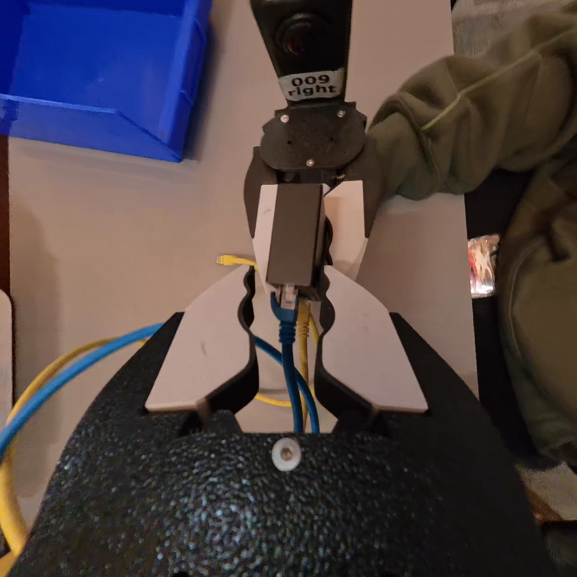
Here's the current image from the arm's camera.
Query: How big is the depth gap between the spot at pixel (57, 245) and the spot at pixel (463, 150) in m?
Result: 0.098
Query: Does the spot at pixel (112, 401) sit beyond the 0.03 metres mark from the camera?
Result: yes
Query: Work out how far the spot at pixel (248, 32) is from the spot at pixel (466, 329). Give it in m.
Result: 0.442
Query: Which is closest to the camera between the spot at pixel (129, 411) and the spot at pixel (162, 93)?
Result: spot at pixel (129, 411)
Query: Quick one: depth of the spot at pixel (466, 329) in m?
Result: 0.268
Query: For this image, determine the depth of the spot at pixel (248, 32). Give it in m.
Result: 0.303
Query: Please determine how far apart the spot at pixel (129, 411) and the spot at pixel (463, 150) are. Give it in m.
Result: 0.303
